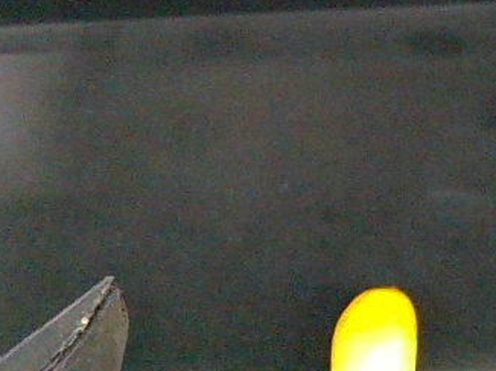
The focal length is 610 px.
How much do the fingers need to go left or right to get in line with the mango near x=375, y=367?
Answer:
About 35 mm right.
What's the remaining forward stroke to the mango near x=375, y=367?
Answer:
Roughly 219 mm.
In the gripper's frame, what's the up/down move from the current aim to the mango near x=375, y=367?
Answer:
271 mm down in the tool frame.
